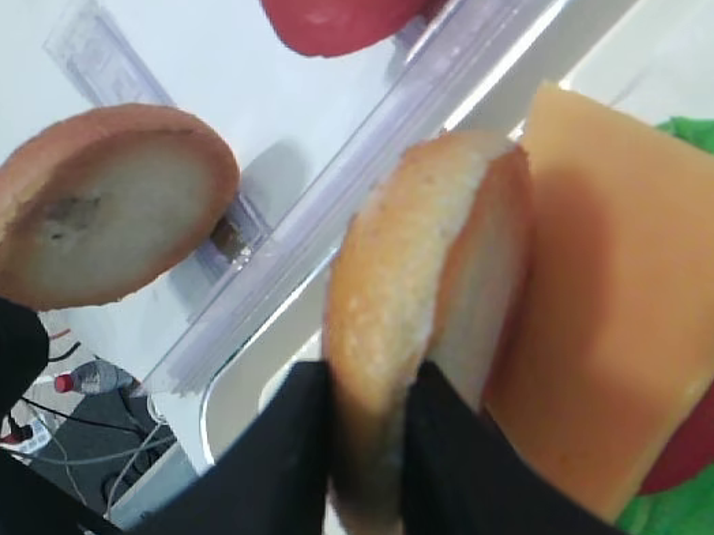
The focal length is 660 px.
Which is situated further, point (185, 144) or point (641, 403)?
point (185, 144)

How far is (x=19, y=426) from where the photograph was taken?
169.7 centimetres

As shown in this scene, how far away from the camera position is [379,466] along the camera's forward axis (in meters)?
0.107

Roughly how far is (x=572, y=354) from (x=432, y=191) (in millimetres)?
67

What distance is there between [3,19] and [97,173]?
0.223 meters

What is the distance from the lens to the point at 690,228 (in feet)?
0.468

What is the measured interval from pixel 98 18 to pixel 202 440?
8.45 inches

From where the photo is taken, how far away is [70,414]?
1618mm

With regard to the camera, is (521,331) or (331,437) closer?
(331,437)

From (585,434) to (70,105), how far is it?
0.308 meters

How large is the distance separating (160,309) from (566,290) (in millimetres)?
216

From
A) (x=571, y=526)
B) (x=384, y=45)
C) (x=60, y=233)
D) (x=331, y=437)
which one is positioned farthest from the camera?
(x=384, y=45)

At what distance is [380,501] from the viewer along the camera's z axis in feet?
0.361

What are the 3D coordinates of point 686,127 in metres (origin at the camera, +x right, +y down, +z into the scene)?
(0.089, -0.038, 0.180)

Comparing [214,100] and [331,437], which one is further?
[214,100]

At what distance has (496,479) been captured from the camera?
79 millimetres

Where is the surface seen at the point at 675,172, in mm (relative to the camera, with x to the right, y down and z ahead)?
(71, -21, 148)

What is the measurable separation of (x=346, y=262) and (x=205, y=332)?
0.172m

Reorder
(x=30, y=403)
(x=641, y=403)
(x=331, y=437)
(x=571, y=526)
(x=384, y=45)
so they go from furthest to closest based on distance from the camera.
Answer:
(x=30, y=403) → (x=384, y=45) → (x=641, y=403) → (x=331, y=437) → (x=571, y=526)

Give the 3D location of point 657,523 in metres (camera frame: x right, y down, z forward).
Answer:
(0.084, 0.072, 0.186)

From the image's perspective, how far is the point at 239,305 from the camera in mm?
274

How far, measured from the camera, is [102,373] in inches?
54.81

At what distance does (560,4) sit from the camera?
199mm
